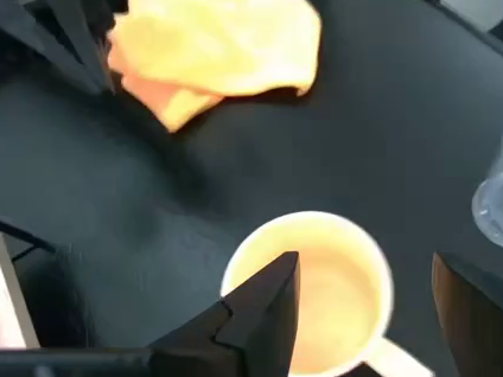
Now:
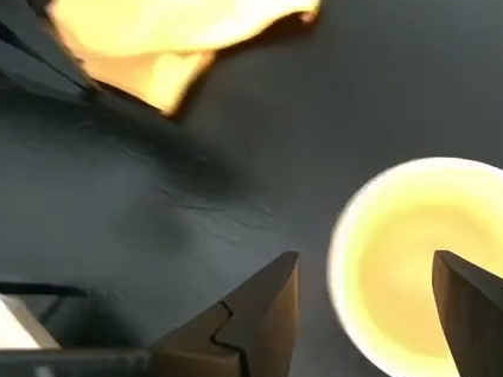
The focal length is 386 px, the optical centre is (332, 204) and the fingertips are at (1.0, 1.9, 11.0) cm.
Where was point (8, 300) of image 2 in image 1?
out of view
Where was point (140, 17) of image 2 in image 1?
[174, 57]
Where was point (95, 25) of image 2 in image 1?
[139, 53]
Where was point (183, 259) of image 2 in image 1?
[143, 246]
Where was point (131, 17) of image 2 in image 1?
[167, 55]
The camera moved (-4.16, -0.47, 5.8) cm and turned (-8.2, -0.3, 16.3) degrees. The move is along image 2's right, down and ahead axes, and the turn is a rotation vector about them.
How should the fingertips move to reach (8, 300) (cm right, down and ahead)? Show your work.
Match in image 1: out of view, so can't triangulate
Depth ≈ 20.5 cm
Right of the camera ≈ -17.5 cm
Down from the camera ≈ 5.2 cm
From the fingertips = (right, down, depth) - fingertips = (-17.5, 5.2, 20.5) - (1.0, 1.9, 11.0) = (-18.5, 3.3, 9.5) cm
If I closed now, would that point be between the fingertips? no
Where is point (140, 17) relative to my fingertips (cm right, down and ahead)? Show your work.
Match in image 1: (174, 57)
Lens distortion: small
Corrected for the turn = (174, 57) rotated by (8.2, 0.3, -16.3) degrees = (122, 46)
Parallax in y = 46 - 17 = 29 px
Pixels from centre = 46 - 204 = -158 px
Depth = (focal length * move down - pixels from centre * move ahead) / parallax = (386 * (-0.47) - (-158) * 5.8) / 29 = (-181.42 - (-916.4)) / 29 = 734.98 / 29 = 25.3 cm
Right of the camera ≈ -12.8 cm
Down from the camera ≈ -12.5 cm
From the fingertips = (right, down, depth) - fingertips = (-12.8, -12.5, 25.3) - (1.0, 1.9, 11.0) = (-13.8, -14.4, 14.3) cm
If I closed now, would that point be between the fingertips? no
